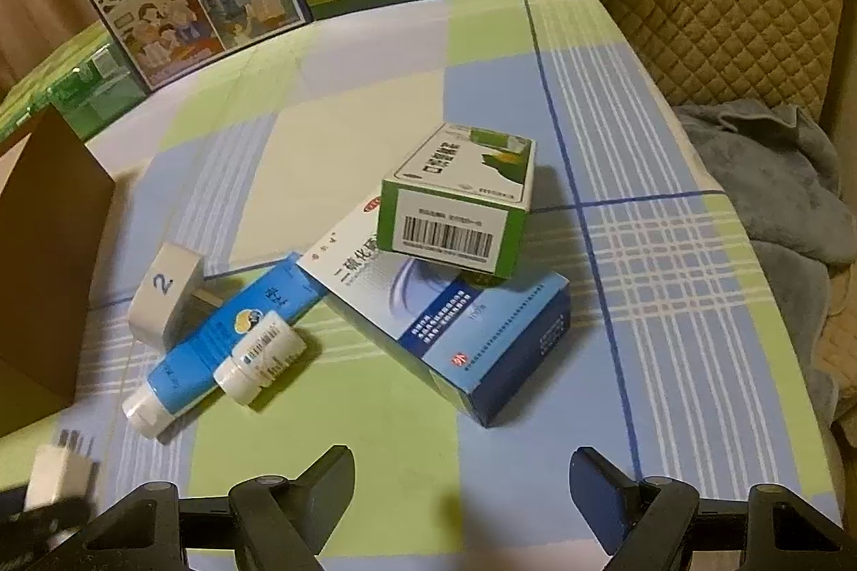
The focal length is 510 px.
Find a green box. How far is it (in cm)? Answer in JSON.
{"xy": [457, 202], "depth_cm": 18.5}
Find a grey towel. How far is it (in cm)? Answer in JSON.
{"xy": [772, 159], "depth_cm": 59.1}
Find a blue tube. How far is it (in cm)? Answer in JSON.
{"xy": [181, 381], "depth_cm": 24.7}
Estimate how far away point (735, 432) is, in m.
0.20
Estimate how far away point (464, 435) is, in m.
0.23
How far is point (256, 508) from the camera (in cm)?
8.1
